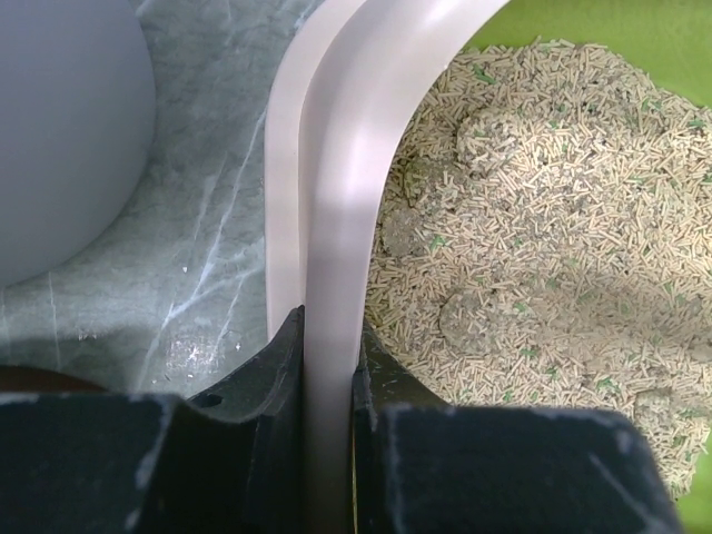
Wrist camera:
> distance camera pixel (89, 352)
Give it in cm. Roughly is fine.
about 23 centimeters
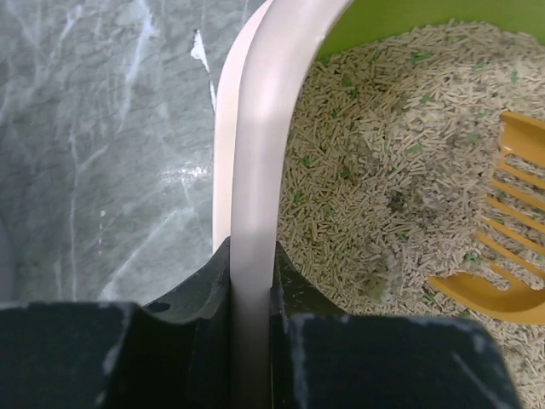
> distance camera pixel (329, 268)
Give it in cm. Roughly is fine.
about 21 centimeters
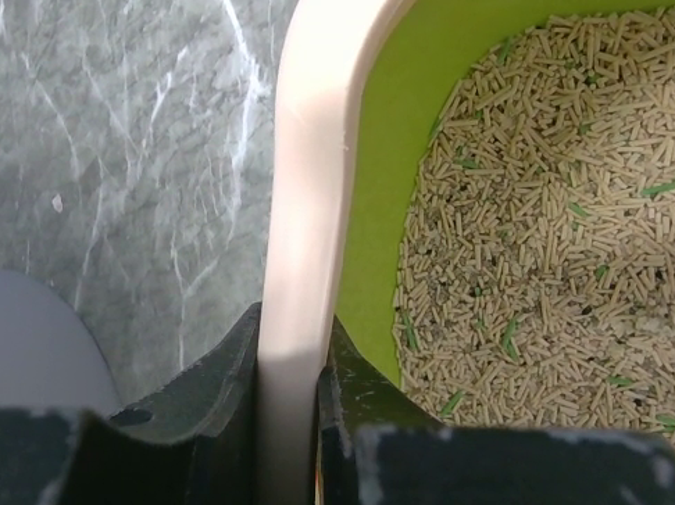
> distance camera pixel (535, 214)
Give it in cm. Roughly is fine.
about 19 centimeters
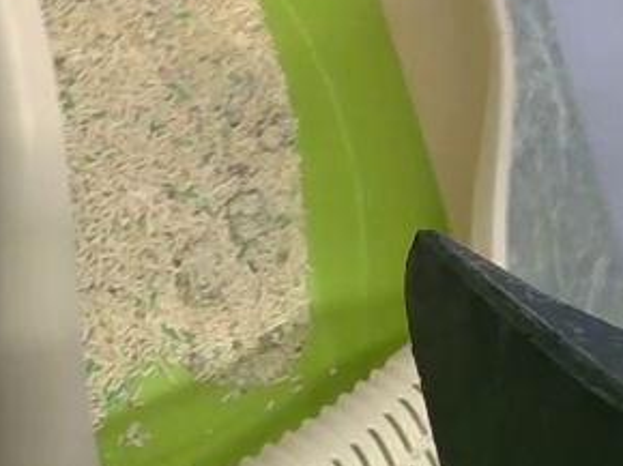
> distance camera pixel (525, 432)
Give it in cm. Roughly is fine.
about 10 centimeters
